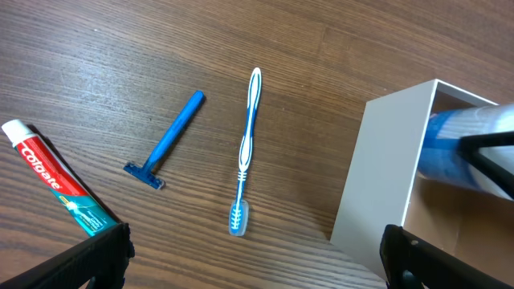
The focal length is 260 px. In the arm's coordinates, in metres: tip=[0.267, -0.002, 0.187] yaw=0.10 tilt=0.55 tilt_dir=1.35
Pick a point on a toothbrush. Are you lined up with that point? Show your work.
Toothbrush: at (239, 209)
Spot straight below the gripper: (222, 185)
Gap right in the picture ≈ 0.017 m
Gap up in the picture ≈ -0.022 m
Picture right, in the arm's axes = (cos(yaw), sin(yaw)) = (cos(0.10), sin(0.10)) = (0.995, 0.100)
Picture up, in the arm's axes = (-sin(yaw), cos(yaw)) = (-0.100, 0.995)
Move = gap right * picture right + gap up * picture up = 0.017 * (0.995, 0.100) + (-0.022) * (-0.100, 0.995) = (0.019, -0.020) m
New position = tip + move = (0.267, -0.002) + (0.019, -0.020) = (0.286, -0.022) m
Length of the move = sqrt(0.019^2 + (-0.020)^2) = 0.028 m
Lined up (within 0.02 m)? 0.028 >= 0.02, so no
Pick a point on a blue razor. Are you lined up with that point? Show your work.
Blue razor: at (141, 172)
Spot straight below the gripper: (222, 185)
Gap right in the picture ≈ -0.083 m
Gap up in the picture ≈ 0.015 m
Picture right, in the arm's axes = (cos(yaw), sin(yaw)) = (cos(0.10), sin(0.10)) = (0.995, 0.100)
Picture up, in the arm's axes = (-sin(yaw), cos(yaw)) = (-0.100, 0.995)
Move = gap right * picture right + gap up * picture up = -0.083 * (0.995, 0.100) + 0.015 * (-0.100, 0.995) = (-0.084, 0.007) m
New position = tip + move = (0.267, -0.002) + (-0.084, 0.007) = (0.183, 0.005) m
Length of the move = sqrt((-0.084)^2 + 0.007^2) = 0.084 m
Lined up (within 0.02 m)? 0.084 >= 0.02, so no
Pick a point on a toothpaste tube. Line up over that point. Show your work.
Toothpaste tube: at (93, 219)
Spot straight below the gripper: (222, 185)
Gap right in the picture ≈ -0.126 m
Gap up in the picture ≈ -0.031 m
Picture right, in the arm's axes = (cos(yaw), sin(yaw)) = (cos(0.10), sin(0.10)) = (0.995, 0.100)
Picture up, in the arm's axes = (-sin(yaw), cos(yaw)) = (-0.100, 0.995)
Move = gap right * picture right + gap up * picture up = -0.126 * (0.995, 0.100) + (-0.031) * (-0.100, 0.995) = (-0.122, -0.043) m
New position = tip + move = (0.267, -0.002) + (-0.122, -0.043) = (0.145, -0.045) m
Length of the move = sqrt((-0.122)^2 + (-0.043)^2) = 0.129 m
Lined up already (within 0.02 m)? 0.129 >= 0.02, so no
